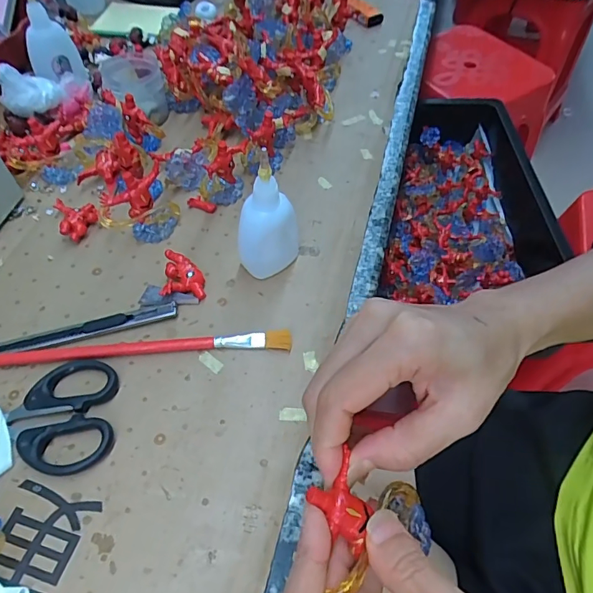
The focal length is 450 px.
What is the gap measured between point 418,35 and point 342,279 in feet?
1.34

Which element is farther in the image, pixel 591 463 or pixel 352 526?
pixel 591 463

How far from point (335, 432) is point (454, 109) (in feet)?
2.35

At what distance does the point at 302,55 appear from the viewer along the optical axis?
1.487 ft

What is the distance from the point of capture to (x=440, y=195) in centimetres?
71.1

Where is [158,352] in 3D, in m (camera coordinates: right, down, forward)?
(-0.090, 0.036, 0.294)

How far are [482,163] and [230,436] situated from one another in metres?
0.65

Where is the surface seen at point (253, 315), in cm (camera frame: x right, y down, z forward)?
(-3.0, 1.3, 31.3)

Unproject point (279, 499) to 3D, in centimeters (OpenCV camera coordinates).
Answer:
(-0.9, 11.2, 24.9)

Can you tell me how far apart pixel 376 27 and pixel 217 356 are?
46.7cm

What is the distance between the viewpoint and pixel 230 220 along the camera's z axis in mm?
369

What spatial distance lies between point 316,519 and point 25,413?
192 millimetres

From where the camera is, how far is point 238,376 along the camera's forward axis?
0.948 ft

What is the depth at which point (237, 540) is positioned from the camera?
236 mm

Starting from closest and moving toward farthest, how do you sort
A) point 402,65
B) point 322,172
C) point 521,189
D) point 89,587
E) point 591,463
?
point 89,587, point 591,463, point 322,172, point 402,65, point 521,189

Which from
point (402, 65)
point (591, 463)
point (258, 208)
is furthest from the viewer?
point (402, 65)

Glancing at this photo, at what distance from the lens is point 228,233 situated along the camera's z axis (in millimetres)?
360

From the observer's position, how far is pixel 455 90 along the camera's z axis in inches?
37.87

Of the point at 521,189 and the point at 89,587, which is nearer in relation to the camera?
the point at 89,587

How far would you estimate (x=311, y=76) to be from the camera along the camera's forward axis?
40.0cm

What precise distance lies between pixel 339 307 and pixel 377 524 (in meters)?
0.16

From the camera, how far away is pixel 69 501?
247mm
